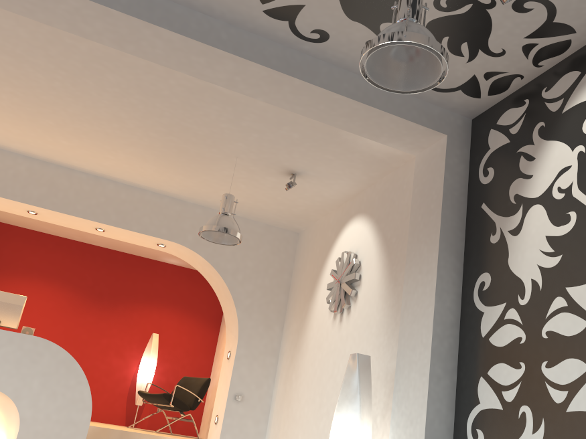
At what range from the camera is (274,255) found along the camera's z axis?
6991 mm

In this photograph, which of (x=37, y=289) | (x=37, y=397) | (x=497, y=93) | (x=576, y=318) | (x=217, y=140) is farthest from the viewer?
(x=37, y=289)

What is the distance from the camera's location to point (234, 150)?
537 cm

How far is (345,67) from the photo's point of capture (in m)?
3.93

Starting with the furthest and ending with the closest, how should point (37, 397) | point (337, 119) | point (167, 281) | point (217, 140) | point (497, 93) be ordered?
point (167, 281)
point (37, 397)
point (217, 140)
point (337, 119)
point (497, 93)

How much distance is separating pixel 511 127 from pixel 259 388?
406cm

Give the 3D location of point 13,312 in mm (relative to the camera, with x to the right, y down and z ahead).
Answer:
(-2957, 988, 6376)

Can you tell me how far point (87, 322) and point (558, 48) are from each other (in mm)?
7554

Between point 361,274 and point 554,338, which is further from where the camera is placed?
point 361,274

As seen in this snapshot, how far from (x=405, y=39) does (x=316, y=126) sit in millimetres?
2359

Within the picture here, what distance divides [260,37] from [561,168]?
1972 millimetres

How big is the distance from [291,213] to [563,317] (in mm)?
3933

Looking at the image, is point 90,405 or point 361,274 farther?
point 90,405

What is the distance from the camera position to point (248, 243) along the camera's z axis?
691 cm

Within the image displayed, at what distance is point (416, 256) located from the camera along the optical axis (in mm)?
4076

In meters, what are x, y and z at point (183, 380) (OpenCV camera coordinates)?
(-1.56, 2.29, 8.50)

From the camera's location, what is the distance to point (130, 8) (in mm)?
3483

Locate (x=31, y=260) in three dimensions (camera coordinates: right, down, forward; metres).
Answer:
(-3.83, 0.60, 8.81)

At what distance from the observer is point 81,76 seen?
4588mm

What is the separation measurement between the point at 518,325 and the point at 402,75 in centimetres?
155

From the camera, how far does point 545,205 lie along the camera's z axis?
3.30 m

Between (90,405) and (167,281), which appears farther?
(167,281)

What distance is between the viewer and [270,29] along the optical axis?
3691 millimetres
